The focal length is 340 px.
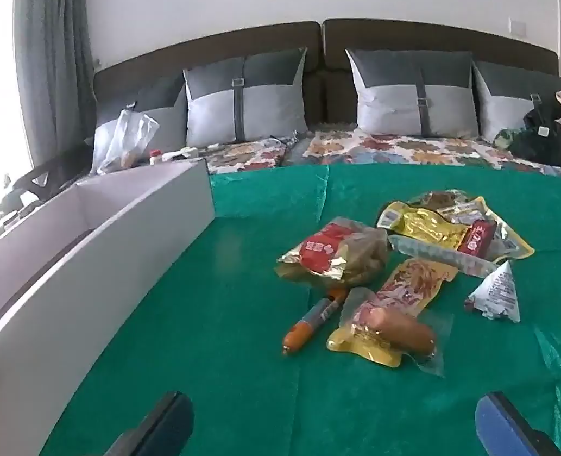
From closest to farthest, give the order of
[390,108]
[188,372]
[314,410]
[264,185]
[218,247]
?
[314,410], [188,372], [218,247], [264,185], [390,108]

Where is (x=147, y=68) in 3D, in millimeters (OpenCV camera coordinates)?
(-695, -842, 1488)

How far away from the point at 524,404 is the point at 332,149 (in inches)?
41.26

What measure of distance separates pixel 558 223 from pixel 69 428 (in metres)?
0.69

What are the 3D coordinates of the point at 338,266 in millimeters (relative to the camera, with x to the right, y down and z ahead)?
(50, 32, 280)

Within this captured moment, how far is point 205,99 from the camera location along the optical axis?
1.39 m

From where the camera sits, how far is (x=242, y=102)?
53.24 inches

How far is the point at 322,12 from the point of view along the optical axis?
1356 mm

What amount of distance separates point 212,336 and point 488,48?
1.70 m

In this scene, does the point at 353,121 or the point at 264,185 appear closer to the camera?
the point at 264,185

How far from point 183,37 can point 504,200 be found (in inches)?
64.38

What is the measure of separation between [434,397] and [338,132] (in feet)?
4.31

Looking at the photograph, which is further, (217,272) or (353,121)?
(353,121)

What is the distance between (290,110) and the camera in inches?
53.83

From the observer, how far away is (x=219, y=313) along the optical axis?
1.026ft

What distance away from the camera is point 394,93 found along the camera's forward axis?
1273mm

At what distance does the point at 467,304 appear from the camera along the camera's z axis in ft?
0.89

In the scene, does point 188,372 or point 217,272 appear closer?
point 188,372

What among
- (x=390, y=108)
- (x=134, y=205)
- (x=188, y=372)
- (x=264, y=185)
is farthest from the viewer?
(x=390, y=108)

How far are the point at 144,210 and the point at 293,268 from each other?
0.19 metres

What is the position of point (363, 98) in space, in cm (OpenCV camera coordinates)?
(33.2, -57.2, 133.8)

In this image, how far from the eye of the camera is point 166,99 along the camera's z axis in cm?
143.0

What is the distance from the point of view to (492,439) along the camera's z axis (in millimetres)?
70
